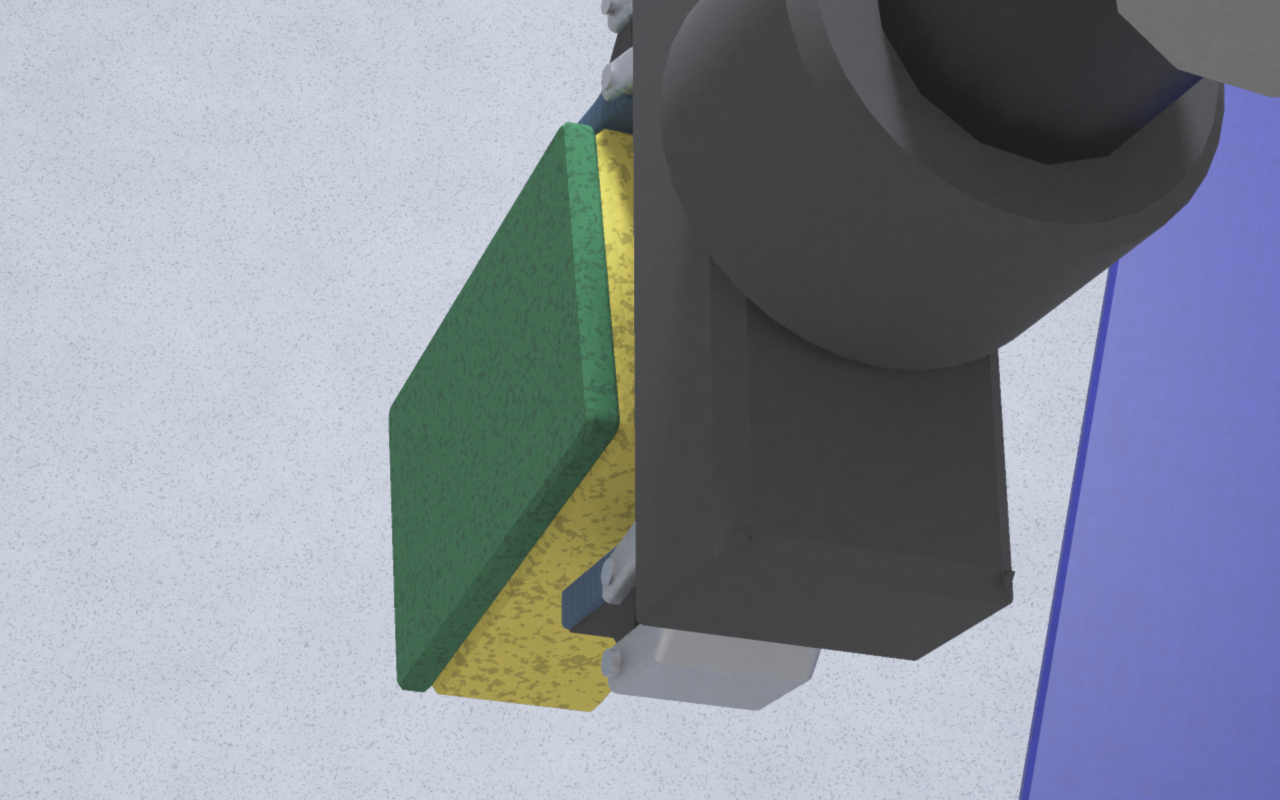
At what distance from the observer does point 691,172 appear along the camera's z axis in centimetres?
39.2

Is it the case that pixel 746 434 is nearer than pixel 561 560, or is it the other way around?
pixel 746 434

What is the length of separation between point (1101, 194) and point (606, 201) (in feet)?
0.416

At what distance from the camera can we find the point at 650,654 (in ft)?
1.404

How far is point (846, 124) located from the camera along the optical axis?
361 millimetres

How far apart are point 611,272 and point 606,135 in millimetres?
29

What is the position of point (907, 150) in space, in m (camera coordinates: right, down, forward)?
(0.035, -0.032, 0.360)

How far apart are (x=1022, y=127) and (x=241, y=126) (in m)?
1.530

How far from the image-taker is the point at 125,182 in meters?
1.828

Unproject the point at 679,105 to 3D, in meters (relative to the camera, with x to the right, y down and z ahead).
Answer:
(0.006, -0.042, 0.394)

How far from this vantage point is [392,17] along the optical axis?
1900 mm

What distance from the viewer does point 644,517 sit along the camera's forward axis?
1.350 feet

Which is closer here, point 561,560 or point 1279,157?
point 561,560

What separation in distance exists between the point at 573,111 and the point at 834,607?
1471 mm

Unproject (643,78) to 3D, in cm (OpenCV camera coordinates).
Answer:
(0.1, -5.1, 44.0)

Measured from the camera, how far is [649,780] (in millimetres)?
1593

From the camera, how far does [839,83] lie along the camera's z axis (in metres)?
0.361

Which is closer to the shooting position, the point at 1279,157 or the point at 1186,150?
the point at 1186,150

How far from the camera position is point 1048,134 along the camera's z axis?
1.186 ft

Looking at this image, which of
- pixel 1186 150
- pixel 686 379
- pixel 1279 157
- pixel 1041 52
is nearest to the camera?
pixel 1041 52

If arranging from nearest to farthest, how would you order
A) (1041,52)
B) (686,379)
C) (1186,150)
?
(1041,52), (1186,150), (686,379)

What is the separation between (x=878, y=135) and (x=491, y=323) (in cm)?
15.6

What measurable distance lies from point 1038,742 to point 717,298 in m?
0.396
